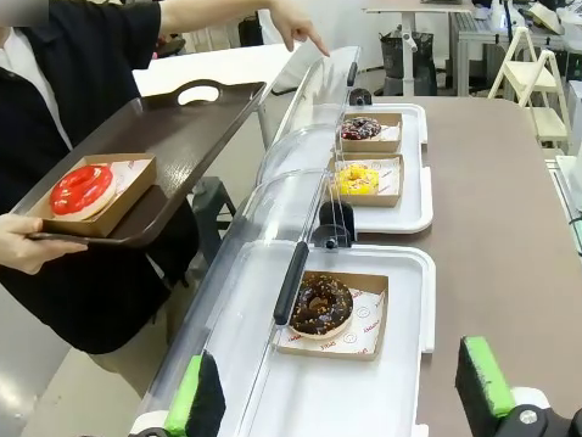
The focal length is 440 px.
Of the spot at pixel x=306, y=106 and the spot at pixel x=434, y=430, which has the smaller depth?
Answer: the spot at pixel x=434, y=430
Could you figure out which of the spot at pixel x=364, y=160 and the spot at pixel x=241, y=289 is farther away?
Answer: the spot at pixel x=364, y=160
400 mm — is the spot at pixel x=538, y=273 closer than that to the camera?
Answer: no
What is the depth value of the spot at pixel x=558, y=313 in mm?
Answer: 528 mm
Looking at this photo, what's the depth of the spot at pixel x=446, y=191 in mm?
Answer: 767 mm
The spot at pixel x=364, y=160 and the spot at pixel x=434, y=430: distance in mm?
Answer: 539 mm
